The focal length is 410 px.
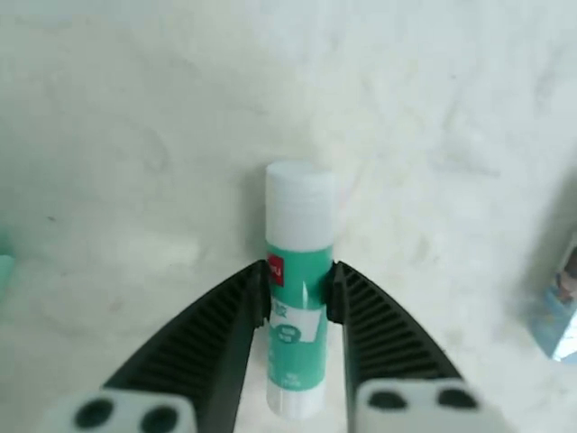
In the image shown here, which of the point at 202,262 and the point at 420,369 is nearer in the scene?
the point at 420,369

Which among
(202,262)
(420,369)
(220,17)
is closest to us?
(420,369)

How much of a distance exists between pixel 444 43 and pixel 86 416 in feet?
0.404

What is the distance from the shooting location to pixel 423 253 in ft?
0.458

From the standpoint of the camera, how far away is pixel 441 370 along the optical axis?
3.31 inches

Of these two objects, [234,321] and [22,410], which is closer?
[234,321]

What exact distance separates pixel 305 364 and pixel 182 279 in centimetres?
5.1

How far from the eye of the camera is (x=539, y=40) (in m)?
0.116

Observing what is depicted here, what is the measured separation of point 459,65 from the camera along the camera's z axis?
0.118m

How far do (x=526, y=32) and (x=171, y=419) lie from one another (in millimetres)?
130

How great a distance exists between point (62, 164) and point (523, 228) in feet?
0.492

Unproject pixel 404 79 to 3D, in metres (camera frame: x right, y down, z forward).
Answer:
(0.031, -0.040, 0.119)

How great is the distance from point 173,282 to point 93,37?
0.080 m

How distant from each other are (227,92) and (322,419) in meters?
0.136

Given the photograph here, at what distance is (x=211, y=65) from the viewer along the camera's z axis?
0.387 ft

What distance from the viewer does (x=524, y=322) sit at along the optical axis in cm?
14.7

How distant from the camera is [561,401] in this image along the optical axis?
0.514ft

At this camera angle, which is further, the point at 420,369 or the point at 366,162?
the point at 366,162

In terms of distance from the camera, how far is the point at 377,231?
0.138 m

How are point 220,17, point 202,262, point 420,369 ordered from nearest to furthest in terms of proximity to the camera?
point 420,369 < point 220,17 < point 202,262

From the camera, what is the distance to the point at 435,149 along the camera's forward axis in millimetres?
126

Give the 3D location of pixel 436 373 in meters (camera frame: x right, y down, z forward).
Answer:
(0.028, 0.032, 0.083)

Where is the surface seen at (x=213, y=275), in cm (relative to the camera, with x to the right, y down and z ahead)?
(-3.0, 2.1, 14.2)
